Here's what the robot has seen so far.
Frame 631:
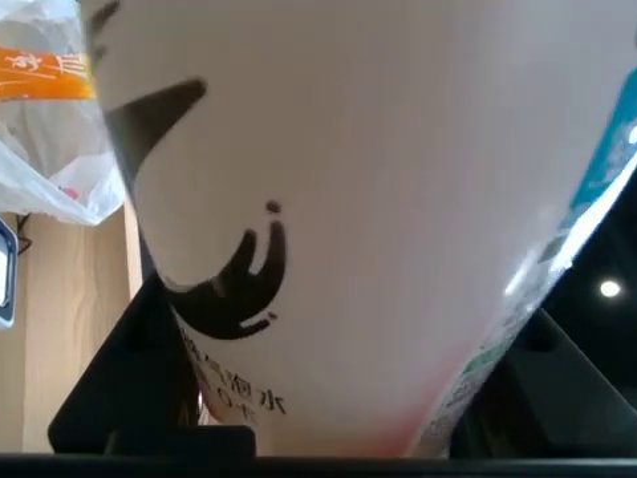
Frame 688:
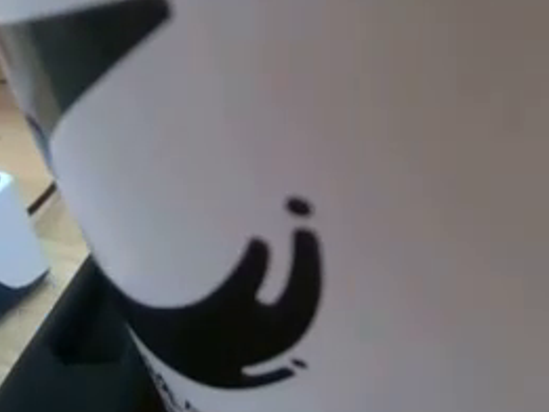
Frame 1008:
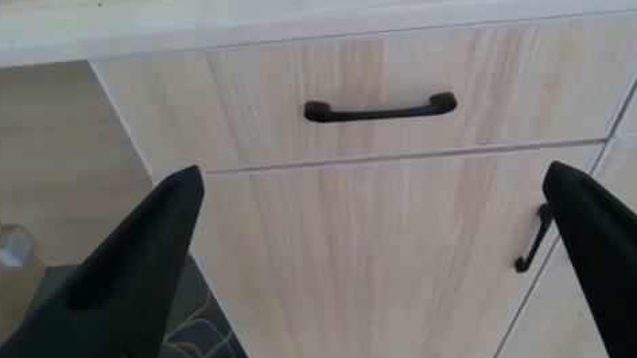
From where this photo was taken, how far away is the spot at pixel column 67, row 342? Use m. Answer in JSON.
{"result_m": 0.069}

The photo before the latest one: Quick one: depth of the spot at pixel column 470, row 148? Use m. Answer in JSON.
{"result_m": 0.045}

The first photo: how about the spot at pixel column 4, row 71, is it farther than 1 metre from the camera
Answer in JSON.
{"result": false}

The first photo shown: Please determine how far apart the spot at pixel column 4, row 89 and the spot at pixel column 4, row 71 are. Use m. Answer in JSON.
{"result_m": 0.022}

